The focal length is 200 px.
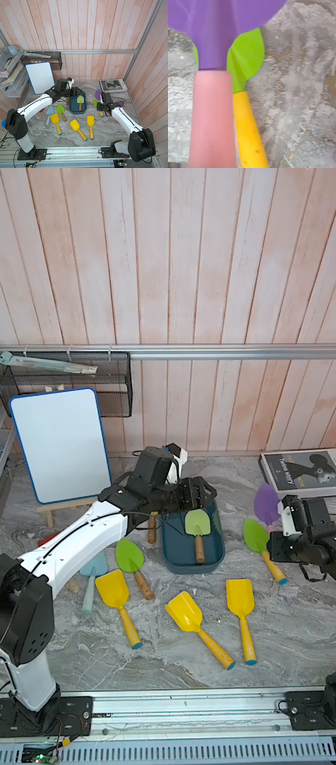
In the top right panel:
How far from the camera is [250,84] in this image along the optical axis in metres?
0.215

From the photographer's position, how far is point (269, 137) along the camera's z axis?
0.214m

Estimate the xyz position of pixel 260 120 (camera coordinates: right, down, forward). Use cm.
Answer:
(0.6, 3.5, 21.4)

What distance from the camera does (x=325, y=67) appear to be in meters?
0.219

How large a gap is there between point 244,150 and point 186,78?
0.310 ft

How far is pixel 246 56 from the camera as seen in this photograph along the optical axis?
0.211 metres

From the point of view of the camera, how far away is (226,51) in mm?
90

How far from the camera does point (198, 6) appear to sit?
0.085 m

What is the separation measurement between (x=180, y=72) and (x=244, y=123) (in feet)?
0.293

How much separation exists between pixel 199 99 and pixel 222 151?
0.022m

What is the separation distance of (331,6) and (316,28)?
26mm

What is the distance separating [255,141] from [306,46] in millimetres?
105

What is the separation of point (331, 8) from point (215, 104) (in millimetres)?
188

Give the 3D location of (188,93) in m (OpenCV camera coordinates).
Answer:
(-0.071, 0.010, 0.212)

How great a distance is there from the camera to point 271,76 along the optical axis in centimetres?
21.7

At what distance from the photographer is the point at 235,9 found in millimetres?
90

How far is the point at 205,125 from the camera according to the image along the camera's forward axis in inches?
3.16

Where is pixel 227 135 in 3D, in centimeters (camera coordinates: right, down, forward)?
(-1.1, 2.0, 8.4)
